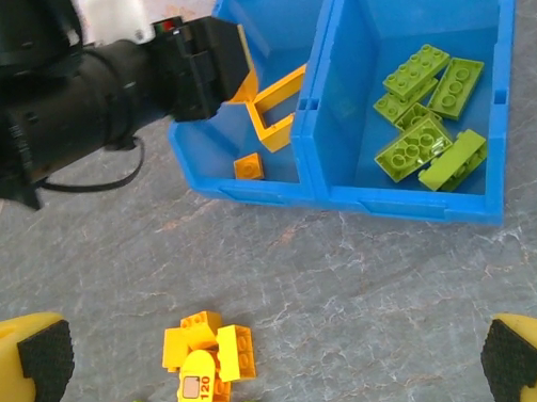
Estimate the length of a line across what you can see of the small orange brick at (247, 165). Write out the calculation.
Real span: about 3.4 cm
Opposite edges: (234, 165), (262, 165)
Span in the image = 262 - 234 = 28 px
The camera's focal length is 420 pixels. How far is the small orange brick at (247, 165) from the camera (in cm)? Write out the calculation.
Distance = focal length * real span / span in the image = 420 * 3.4 / 28 = 51.0 cm
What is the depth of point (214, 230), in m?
0.492
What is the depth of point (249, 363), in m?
0.400
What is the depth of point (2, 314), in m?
0.602
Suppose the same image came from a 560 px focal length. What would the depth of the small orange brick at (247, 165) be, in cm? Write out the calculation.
Distance = focal length * real span / span in the image = 560 * 3.4 / 28 = 68.0 cm
